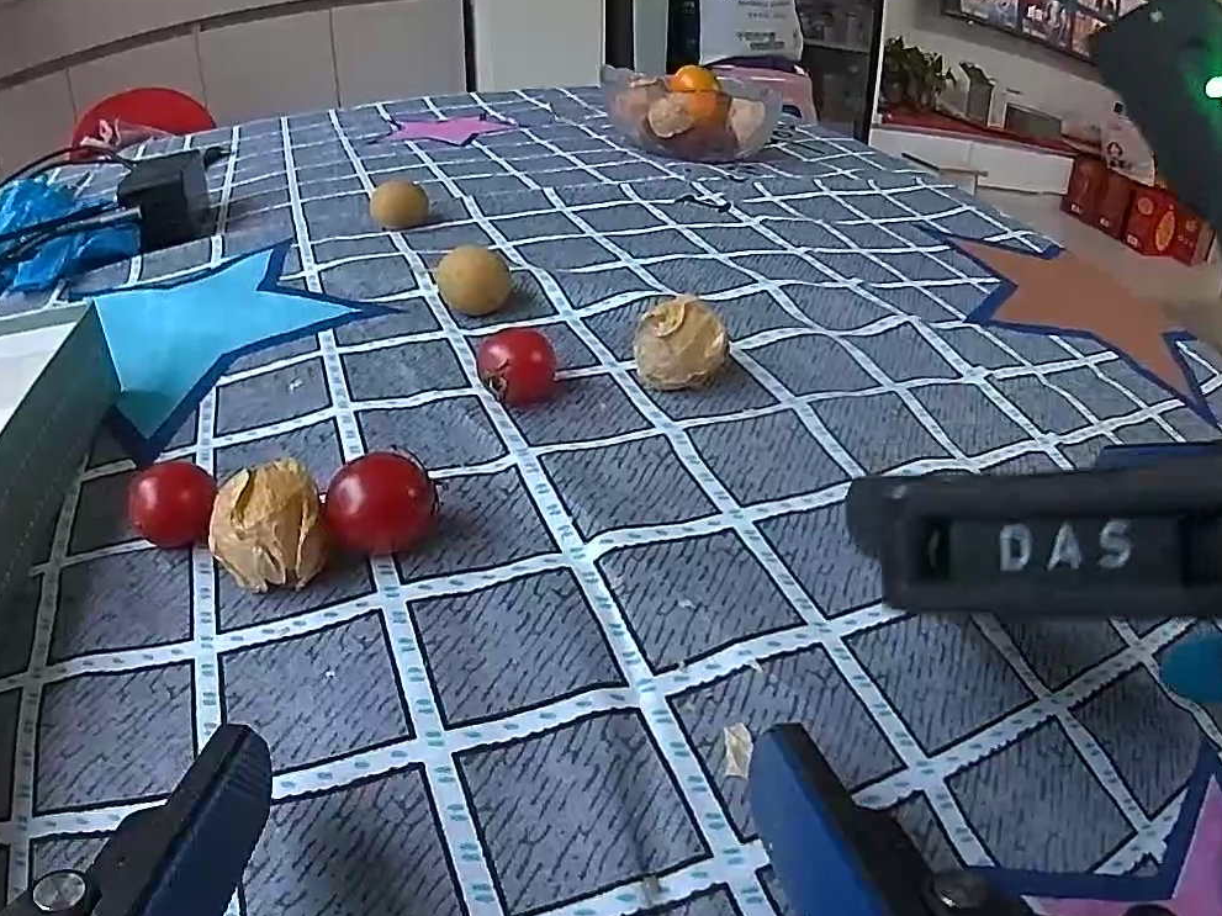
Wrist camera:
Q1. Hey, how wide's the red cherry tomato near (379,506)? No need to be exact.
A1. 1 inch.

